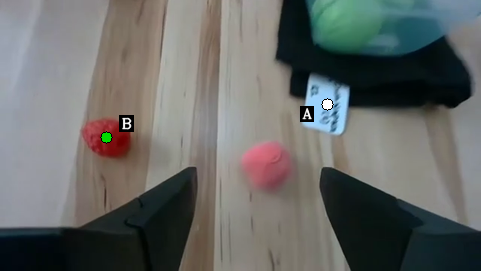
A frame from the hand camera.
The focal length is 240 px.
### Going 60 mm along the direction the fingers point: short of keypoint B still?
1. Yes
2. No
2. No

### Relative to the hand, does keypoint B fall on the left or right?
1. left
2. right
1. left

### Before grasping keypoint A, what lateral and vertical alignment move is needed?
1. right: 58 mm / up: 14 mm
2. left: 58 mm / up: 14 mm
1. right: 58 mm / up: 14 mm

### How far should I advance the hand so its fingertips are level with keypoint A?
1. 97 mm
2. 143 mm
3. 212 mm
1. 97 mm

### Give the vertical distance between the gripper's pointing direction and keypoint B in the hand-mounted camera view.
up: 8 mm

